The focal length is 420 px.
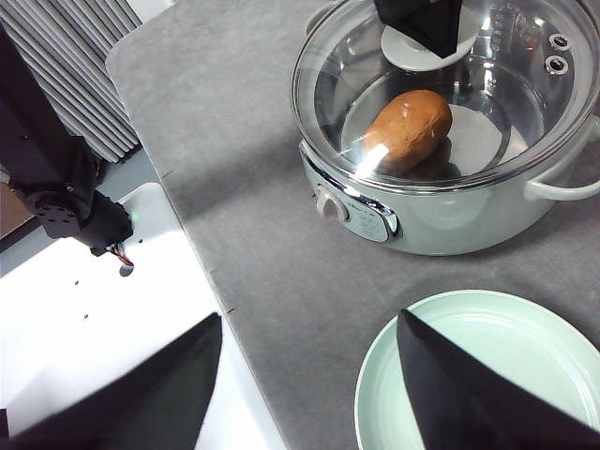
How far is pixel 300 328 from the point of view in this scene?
42.5 cm

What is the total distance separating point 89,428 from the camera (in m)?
0.069

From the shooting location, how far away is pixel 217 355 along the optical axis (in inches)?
4.59

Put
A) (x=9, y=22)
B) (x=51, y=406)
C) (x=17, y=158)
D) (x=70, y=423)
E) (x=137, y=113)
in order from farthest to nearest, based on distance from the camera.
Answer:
(x=9, y=22)
(x=137, y=113)
(x=51, y=406)
(x=17, y=158)
(x=70, y=423)

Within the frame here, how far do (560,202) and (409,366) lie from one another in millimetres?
371

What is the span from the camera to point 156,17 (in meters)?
0.742

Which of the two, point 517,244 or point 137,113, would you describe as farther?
point 137,113

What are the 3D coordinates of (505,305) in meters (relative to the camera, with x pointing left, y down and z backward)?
(-0.168, 0.069, -0.363)

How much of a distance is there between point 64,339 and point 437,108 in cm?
47.8

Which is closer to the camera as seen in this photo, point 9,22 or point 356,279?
point 356,279

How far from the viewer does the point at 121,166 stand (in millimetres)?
1749

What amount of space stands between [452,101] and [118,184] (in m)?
1.557

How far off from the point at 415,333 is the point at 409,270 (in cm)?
32.0

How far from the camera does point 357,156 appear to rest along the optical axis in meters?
0.405

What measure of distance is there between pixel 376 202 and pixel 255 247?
191 mm

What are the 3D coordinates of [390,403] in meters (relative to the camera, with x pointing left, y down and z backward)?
(-0.070, 0.154, -0.365)

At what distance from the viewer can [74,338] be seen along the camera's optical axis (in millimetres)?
492

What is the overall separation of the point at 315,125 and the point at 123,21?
4.285ft

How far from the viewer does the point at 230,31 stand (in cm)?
66.6

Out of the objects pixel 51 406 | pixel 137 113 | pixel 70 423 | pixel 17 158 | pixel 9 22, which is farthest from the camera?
pixel 9 22

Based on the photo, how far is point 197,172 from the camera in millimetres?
556

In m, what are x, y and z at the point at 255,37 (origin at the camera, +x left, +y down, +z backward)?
(0.080, -0.282, -0.643)

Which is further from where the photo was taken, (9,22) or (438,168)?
(9,22)
